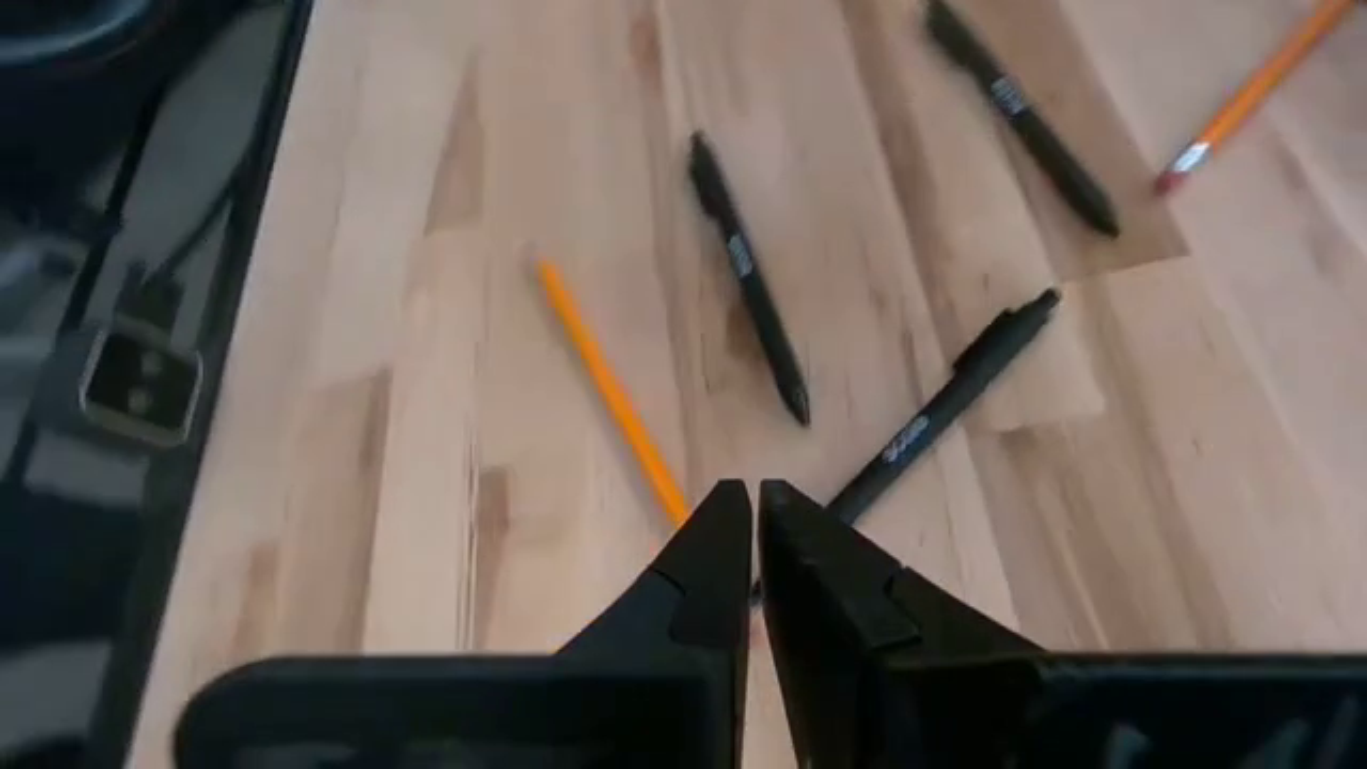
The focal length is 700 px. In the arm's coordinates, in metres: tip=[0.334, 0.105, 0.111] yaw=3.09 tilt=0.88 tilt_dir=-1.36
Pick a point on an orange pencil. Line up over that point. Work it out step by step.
Orange pencil: pixel (1308, 35)
Where the gripper would land: (848, 622)
Gap right in the image ≈ 0.183 m
Gap up in the image ≈ 0.194 m
Image right, in the arm's axes = (cos(yaw), sin(yaw)) = (cos(3.09), sin(3.09)) = (-0.999, 0.052)
Image up, in the arm's axes = (-sin(yaw), cos(yaw)) = (-0.052, -0.999)
Move = gap right × image right + gap up × image up = 0.183 × (-0.999, 0.052) + 0.194 × (-0.052, -0.999) = (-0.193, -0.184) m
Target = tip + move = (0.334, 0.105) + (-0.193, -0.184) = (0.141, -0.079) m
Distance to move = √((-0.193)² + (-0.184)²) = 0.267 m
Lined up to begin with (within 0.02 m)? 0.267 ≥ 0.02, so no
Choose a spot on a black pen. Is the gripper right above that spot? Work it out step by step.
Black pen: pixel (705, 169)
Where the gripper would land: (848, 622)
Gap right in the image ≈ -0.039 m
Gap up in the image ≈ 0.181 m
Image right, in the arm's axes = (cos(yaw), sin(yaw)) = (cos(3.09), sin(3.09)) = (-0.999, 0.052)
Image up, in the arm's axes = (-sin(yaw), cos(yaw)) = (-0.052, -0.999)
Move = gap right × image right + gap up × image up = -0.039 × (-0.999, 0.052) + 0.181 × (-0.052, -0.999) = (0.030, -0.183) m
Target = tip + move = (0.334, 0.105) + (0.030, -0.183) = (0.364, -0.078) m
Distance to move = √(0.030² + (-0.183)²) = 0.185 m
Lined up (within 0.02 m)? 0.185 ≥ 0.02, so no
